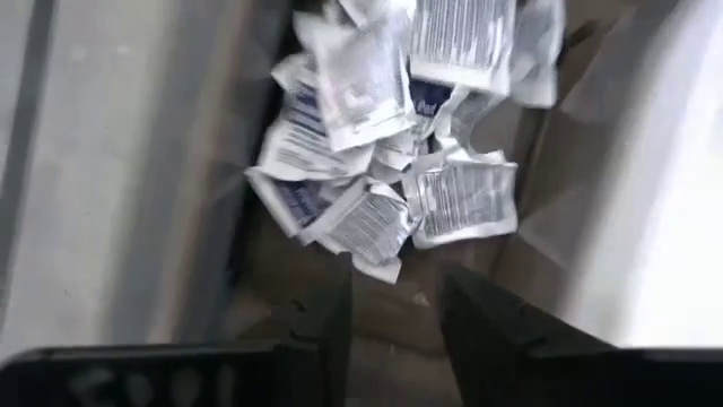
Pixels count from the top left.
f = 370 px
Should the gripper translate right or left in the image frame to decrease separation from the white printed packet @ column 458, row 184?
right
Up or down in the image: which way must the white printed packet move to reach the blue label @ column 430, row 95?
up
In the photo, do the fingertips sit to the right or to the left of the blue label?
left
